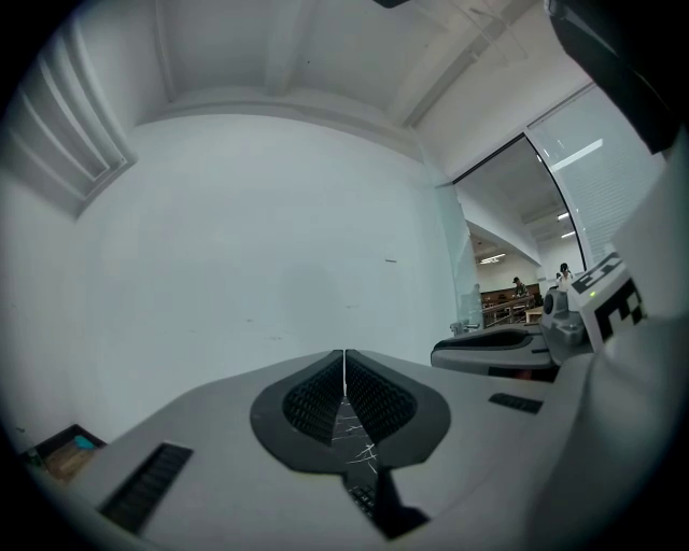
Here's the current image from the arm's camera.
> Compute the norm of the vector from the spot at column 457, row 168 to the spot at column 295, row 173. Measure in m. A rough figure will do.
1.48 m.
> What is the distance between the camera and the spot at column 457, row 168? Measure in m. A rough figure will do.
1.20 m.
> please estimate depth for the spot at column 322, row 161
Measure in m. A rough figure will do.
0.92 m.
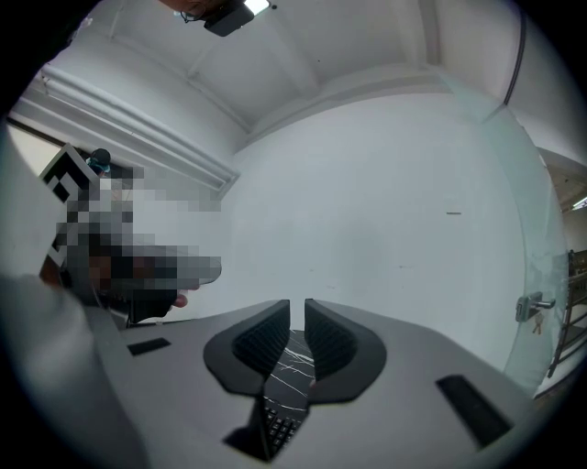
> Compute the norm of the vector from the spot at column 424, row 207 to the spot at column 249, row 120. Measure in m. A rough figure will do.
2.57 m.
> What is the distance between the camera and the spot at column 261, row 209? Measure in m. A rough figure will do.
1.14 m.
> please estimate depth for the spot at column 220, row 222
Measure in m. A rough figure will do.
1.49 m.
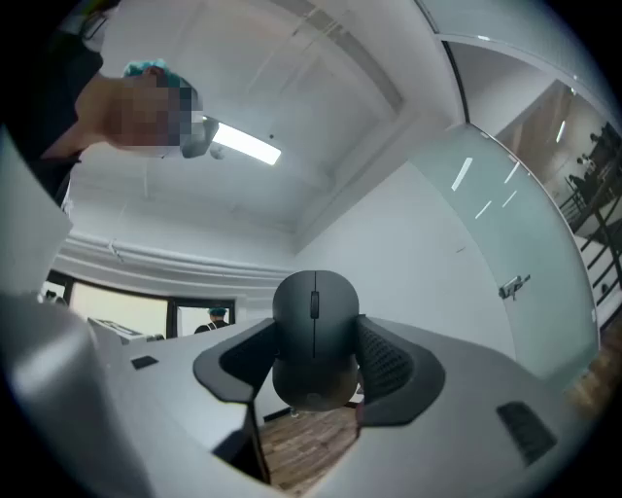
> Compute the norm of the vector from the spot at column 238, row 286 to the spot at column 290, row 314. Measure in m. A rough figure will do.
2.08 m.
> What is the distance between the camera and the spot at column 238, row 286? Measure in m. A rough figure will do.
1.85 m.
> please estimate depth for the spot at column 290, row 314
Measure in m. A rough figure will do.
0.10 m.
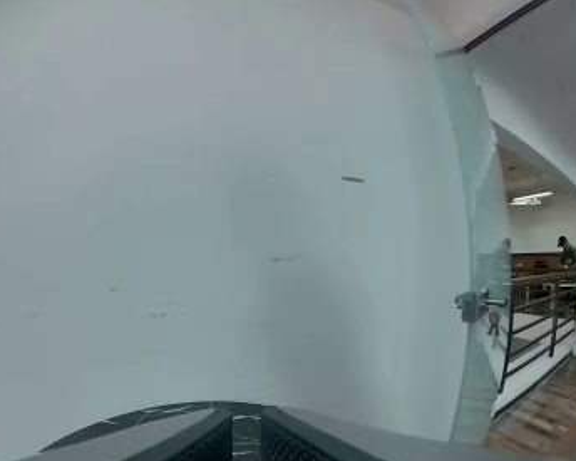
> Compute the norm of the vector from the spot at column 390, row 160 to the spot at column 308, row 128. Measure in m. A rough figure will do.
0.34 m.
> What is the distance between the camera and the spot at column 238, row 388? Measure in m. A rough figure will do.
0.66 m.
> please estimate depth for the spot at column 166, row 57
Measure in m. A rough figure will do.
0.72 m.
